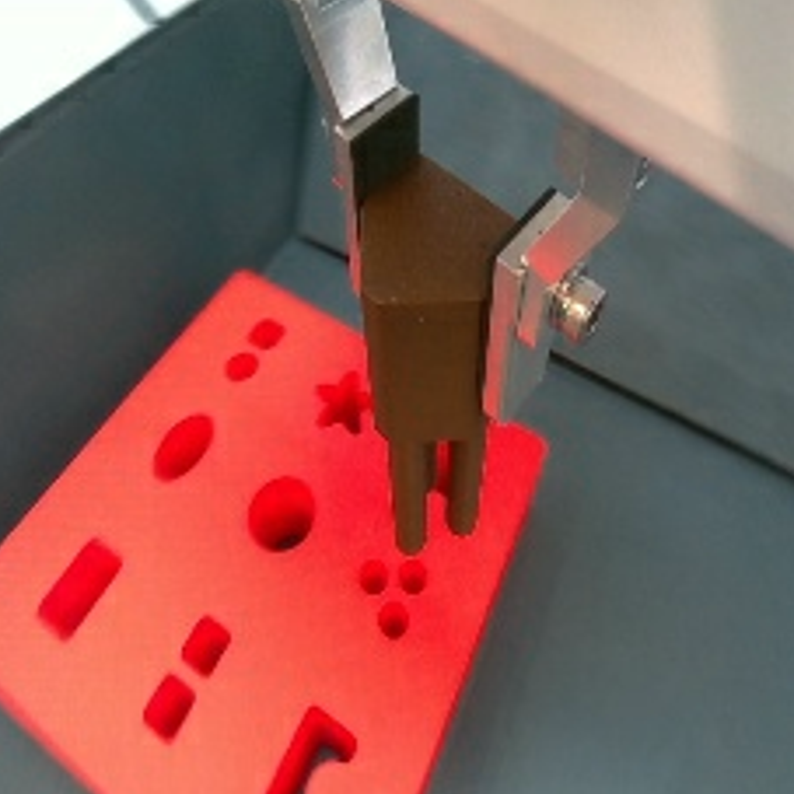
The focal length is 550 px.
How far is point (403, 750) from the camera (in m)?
0.239
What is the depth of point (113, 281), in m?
0.342
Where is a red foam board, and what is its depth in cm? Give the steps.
Pixel: (215, 603)
Edges: (56, 482), (450, 709)
Size in the image = sqrt((450 - 56)^2 + (709 - 482)^2) = 455 px
Real size: about 22.8 cm
Distance = focal length * real size / size in the image = 550 * 22.8 / 455 = 27.6 cm
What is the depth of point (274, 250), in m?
0.462
